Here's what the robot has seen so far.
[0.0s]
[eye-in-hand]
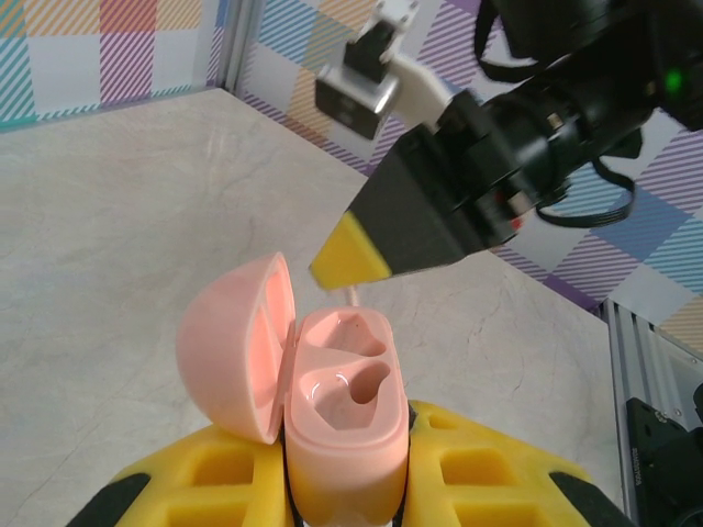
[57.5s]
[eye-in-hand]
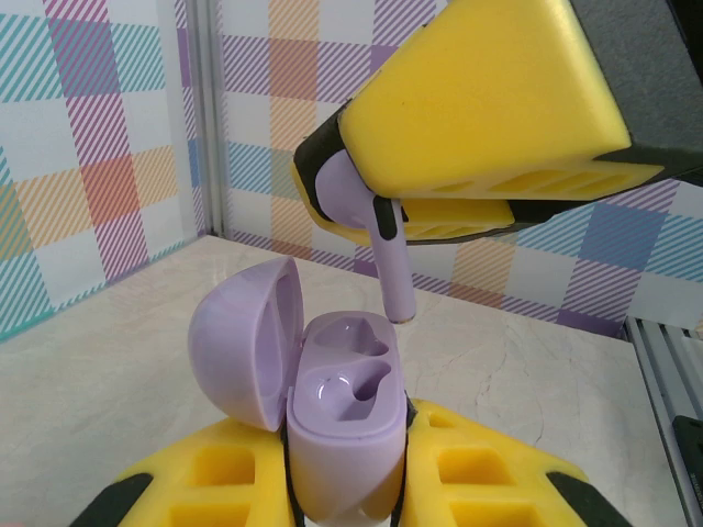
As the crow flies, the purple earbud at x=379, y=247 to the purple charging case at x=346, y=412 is 0.028 m.
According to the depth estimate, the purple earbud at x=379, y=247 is 0.074 m from the camera.
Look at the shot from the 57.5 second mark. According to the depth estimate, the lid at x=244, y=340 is 0.063 m from the camera.
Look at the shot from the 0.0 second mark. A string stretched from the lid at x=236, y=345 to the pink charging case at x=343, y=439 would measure 0.020 m.
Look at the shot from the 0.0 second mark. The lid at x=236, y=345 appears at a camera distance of 0.060 m.
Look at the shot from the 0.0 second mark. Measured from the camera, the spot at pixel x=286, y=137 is 0.672 m away.
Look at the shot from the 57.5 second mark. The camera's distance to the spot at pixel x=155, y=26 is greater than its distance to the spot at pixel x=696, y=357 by 0.091 m.
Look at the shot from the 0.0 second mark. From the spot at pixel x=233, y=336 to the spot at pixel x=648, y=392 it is 0.624 m.
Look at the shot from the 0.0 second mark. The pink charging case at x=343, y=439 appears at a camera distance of 0.062 m.
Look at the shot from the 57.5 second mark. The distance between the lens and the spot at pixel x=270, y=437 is 0.070 m.
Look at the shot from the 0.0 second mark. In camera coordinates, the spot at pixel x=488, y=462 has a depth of 0.066 m.
